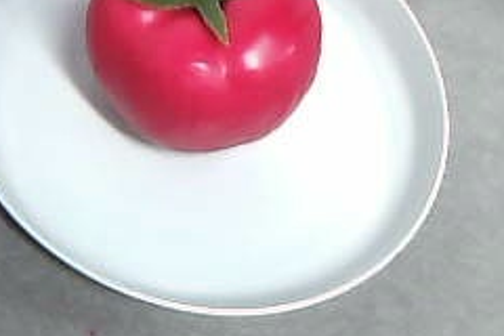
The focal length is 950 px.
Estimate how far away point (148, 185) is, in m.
0.349
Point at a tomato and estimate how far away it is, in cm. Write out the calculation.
Position in the image: (202, 34)
Endpoints: (87, 38), (320, 38)
Size in the image = 320 − 87 = 233 px
Actual size ≈ 7.9 cm
Distance = focal length × actual size ÷ size in the image = 950 × 7.9 ÷ 233 = 32.2 cm
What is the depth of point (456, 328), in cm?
37.3
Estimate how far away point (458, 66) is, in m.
0.425
